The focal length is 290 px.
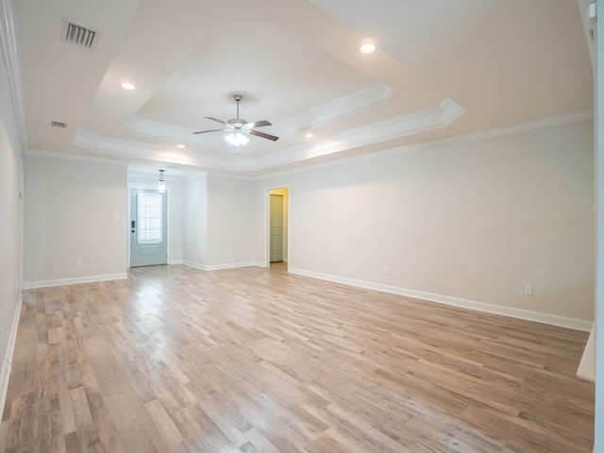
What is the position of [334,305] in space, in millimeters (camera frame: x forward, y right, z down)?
(4414, 497, 1202)

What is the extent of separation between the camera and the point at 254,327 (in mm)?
3447

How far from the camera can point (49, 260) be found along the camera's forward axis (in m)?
5.50

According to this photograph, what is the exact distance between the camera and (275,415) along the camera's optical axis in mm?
1881

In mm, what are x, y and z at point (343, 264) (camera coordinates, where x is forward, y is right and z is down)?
(6012, 853, 794)

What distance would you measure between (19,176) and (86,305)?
206 cm

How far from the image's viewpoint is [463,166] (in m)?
4.35

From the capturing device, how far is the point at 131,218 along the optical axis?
314 inches

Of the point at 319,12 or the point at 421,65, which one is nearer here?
the point at 319,12

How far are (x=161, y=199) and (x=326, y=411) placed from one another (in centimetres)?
802

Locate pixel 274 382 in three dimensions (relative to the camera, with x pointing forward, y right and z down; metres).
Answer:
(2.27, -0.22, 1.23)

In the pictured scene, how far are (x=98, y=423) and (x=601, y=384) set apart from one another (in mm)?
2565

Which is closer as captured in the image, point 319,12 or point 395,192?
point 319,12

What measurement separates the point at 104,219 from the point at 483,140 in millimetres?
7170

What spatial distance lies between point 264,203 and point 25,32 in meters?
6.20

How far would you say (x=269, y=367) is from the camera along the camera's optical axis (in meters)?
2.51

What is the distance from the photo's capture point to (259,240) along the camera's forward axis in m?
8.28

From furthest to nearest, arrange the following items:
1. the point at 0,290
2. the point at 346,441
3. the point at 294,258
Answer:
1. the point at 294,258
2. the point at 0,290
3. the point at 346,441

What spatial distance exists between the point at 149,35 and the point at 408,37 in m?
1.98

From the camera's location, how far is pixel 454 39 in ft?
6.88

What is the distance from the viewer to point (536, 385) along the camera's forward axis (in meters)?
2.25

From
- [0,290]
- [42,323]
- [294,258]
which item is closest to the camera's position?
[0,290]
